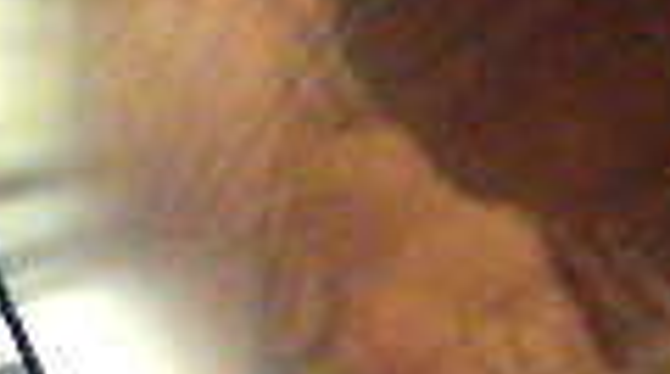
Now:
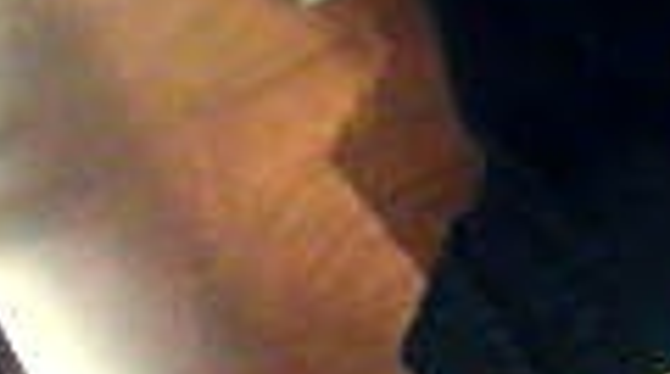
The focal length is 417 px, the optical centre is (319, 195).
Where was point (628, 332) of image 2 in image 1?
moved
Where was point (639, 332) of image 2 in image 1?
moved
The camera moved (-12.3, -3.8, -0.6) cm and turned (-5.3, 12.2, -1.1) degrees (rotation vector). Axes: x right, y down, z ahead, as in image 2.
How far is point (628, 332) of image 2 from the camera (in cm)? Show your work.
Match in image 1: it moved, so can't triangulate
Depth by eye ≈ 7.1 cm
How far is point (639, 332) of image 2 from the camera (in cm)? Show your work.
Match in image 1: it moved, so can't triangulate
Depth by eye ≈ 7.0 cm
